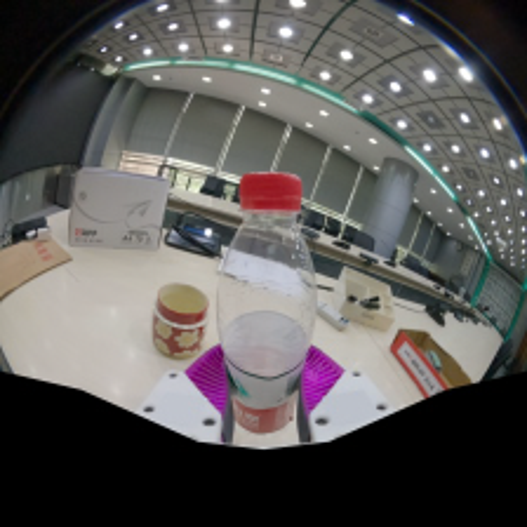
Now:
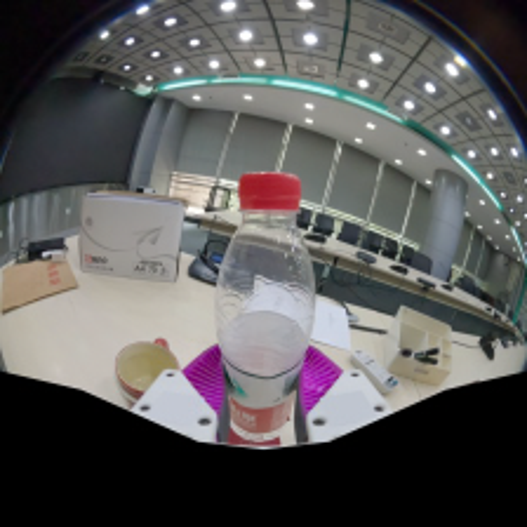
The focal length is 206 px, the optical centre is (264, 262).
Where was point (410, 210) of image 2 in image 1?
[354, 193]
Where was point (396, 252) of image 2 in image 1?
[338, 231]
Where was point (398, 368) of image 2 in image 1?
[348, 313]
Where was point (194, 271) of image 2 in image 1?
[169, 240]
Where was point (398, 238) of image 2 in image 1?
[341, 218]
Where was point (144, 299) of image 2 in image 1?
[136, 264]
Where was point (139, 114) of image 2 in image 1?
[101, 94]
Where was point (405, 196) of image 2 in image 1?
[351, 179]
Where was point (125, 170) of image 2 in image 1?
[80, 151]
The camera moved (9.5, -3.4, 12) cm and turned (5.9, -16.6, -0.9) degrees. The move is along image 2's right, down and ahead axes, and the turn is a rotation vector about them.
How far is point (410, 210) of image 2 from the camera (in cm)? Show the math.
Match in image 1: (354, 193)
Lens distortion: too large to triangulate
Estimated depth ~ 477.5 cm
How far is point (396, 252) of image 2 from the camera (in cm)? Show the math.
Match in image 1: (338, 231)
Lens distortion: too large to triangulate
Estimated depth ~ 485.0 cm
